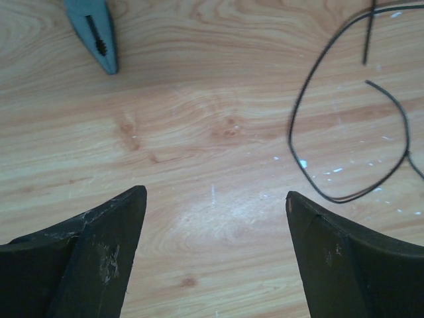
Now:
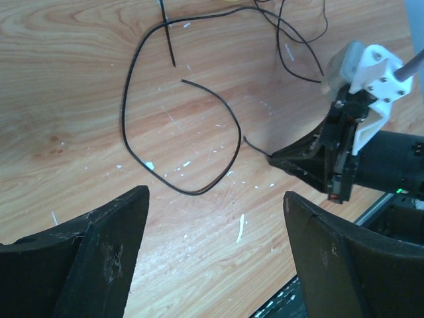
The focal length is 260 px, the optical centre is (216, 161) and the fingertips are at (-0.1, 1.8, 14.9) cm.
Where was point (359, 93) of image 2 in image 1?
out of view
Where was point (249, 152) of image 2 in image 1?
[407, 173]
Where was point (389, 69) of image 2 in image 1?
out of view
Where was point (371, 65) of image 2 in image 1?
out of view
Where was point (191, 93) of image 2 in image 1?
[369, 97]
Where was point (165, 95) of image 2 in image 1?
[343, 95]
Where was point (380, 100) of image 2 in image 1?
out of view
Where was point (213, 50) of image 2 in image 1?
[417, 48]
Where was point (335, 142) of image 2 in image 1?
out of view
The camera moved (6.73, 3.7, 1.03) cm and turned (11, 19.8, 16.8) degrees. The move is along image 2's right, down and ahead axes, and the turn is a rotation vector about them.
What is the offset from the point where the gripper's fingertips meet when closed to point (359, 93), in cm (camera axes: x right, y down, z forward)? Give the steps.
Same point in image 1: out of view, so can't triangulate
Depth ≈ 17.7 cm
Right of the camera ≈ 9.9 cm
Down from the camera ≈ -4.7 cm
Offset = (right, down, depth) − fingertips = (9.9, -4.7, 17.7) − (-0.1, 1.8, 14.9) = (10.0, -6.5, 2.8) cm
Would closing now pinch that exact spot? no
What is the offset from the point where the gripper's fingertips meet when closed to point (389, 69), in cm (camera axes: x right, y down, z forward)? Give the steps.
Same point in image 1: out of view, so can't triangulate
Depth ≈ 16.7 cm
Right of the camera ≈ 11.3 cm
Down from the camera ≈ -6.0 cm
Offset = (right, down, depth) − fingertips = (11.3, -6.0, 16.7) − (-0.1, 1.8, 14.9) = (11.4, -7.8, 1.8) cm
Would closing now pinch that exact spot? no
